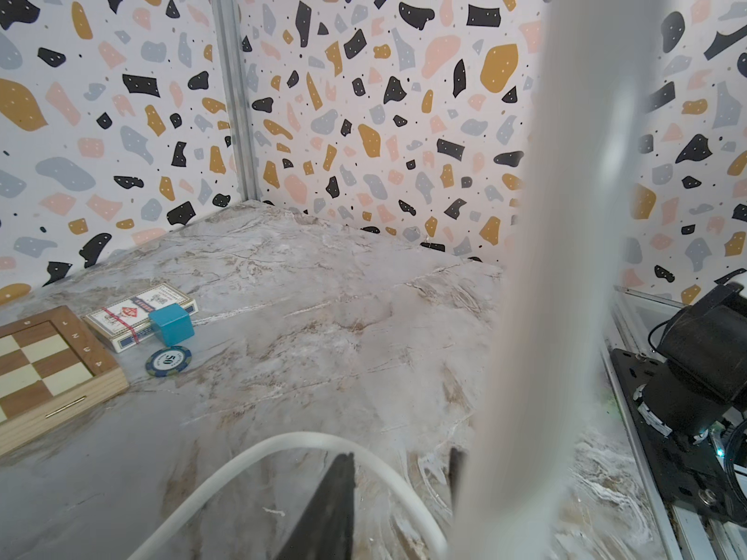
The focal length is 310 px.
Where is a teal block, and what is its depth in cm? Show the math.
Pixel: (172, 323)
Edges: (165, 306), (178, 342)
Apparent size = √((178 - 165)² + (342 - 306)²) = 38 px
Real size ≈ 4.0 cm
Depth = focal length × real size / apparent size = 310 × 4.0 / 38 = 32.6 cm
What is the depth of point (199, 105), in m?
0.559
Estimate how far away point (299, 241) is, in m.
0.577
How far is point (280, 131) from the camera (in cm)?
65.7
